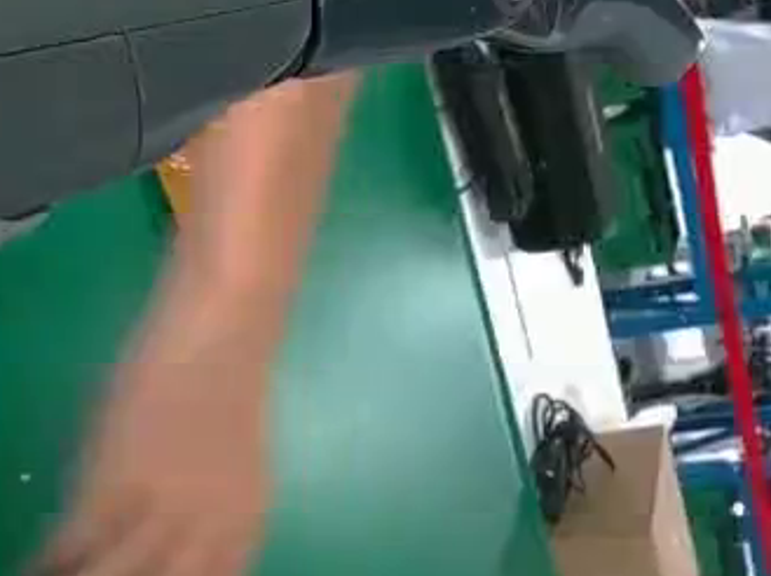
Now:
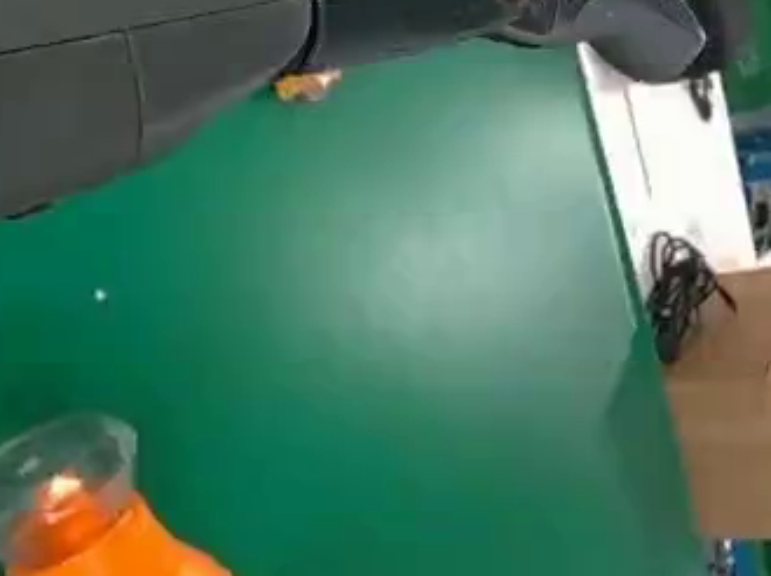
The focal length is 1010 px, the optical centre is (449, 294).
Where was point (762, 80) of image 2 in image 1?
[622, 243]
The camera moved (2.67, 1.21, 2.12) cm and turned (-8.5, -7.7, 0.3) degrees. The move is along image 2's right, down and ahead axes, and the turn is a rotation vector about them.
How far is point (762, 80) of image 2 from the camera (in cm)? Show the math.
Match in image 1: (622, 243)
Lens distortion: small
With the camera's turn undone = (622, 243) rotated by (8.5, 7.7, -0.3) degrees = (770, 85)
Disparity in x = 770 - 762 = 8 px, too small to triangulate
Depth by eye ~ 262.6 cm
